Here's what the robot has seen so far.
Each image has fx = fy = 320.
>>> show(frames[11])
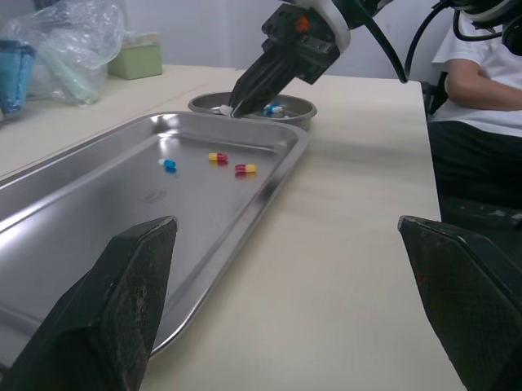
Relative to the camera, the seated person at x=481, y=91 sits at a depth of 96.8 centimetres.
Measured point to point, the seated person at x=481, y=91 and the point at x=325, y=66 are 95.8 centimetres apart.
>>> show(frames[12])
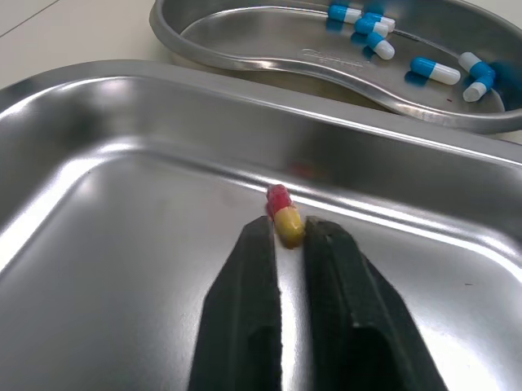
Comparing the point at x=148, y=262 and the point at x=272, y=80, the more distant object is the point at x=272, y=80.
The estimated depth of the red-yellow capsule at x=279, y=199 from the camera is 10.7 centimetres.
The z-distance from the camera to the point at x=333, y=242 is 7.7 centimetres.
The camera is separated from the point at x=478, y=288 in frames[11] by 6.6 centimetres.
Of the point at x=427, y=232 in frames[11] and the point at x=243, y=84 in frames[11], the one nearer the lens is the point at x=427, y=232 in frames[11].
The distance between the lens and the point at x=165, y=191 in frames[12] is 11.5 centimetres.
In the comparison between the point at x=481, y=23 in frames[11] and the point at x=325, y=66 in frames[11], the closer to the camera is the point at x=325, y=66 in frames[11].
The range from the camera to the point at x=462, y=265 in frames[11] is 7.1 centimetres.
